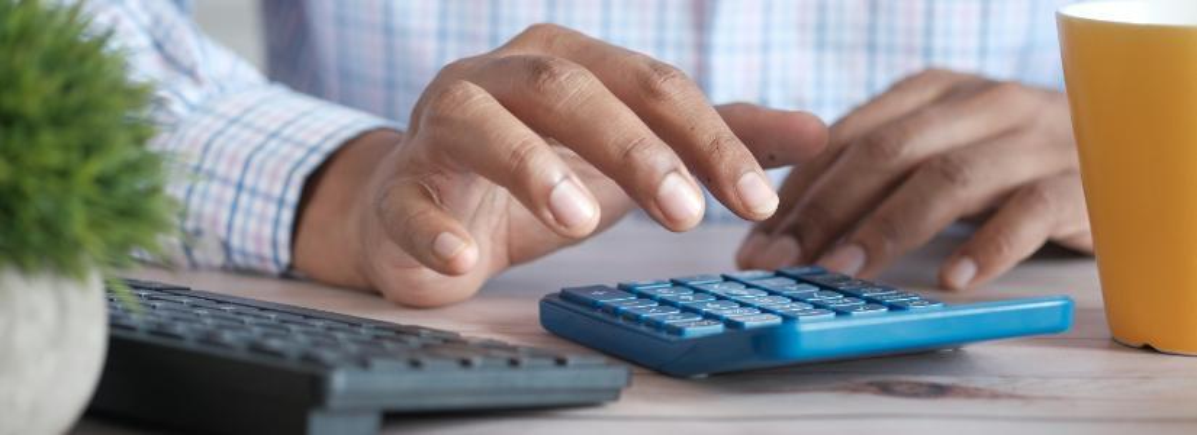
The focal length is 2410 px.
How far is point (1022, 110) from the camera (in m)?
0.859
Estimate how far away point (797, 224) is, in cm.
83.1
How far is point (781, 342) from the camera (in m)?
0.595
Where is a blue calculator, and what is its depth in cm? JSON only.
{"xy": [779, 319], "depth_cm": 62.9}
